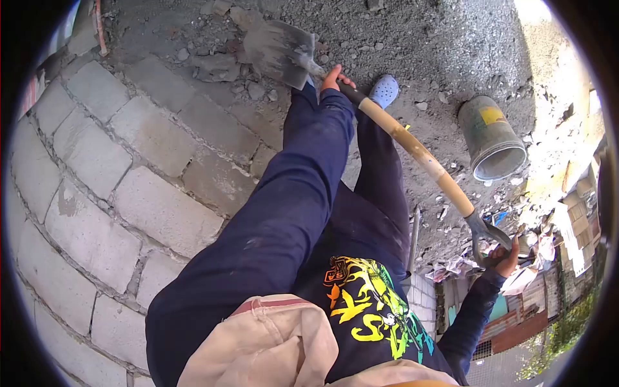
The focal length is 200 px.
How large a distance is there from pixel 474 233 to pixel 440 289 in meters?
3.838

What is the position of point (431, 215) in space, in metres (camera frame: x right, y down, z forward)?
(1.060, 0.153, 1.501)

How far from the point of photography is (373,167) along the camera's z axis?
1.941 feet

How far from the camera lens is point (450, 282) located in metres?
2.804

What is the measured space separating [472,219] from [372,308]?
33.8 centimetres

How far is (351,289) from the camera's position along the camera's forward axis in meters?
0.198

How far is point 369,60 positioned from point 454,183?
692 millimetres

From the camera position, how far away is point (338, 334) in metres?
0.147

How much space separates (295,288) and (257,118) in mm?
980

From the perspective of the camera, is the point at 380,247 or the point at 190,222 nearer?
the point at 380,247

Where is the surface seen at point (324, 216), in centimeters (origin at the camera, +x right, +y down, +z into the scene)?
(1.9, 2.5, 26.7)

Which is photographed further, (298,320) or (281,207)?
(281,207)

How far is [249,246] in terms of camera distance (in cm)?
17.1

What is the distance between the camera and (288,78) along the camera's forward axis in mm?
575

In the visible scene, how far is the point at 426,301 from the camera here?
7.658ft

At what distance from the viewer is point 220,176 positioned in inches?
28.28

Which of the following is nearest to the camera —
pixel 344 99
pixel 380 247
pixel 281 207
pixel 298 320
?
pixel 298 320

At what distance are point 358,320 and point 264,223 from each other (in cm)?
13.5

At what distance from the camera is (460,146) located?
0.897m

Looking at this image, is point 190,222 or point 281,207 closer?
point 281,207

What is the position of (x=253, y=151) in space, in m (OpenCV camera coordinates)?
(-0.264, -0.214, 0.869)

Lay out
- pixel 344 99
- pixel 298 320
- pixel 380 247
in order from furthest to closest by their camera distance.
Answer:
pixel 380 247, pixel 344 99, pixel 298 320

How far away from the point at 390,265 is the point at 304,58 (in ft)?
1.994
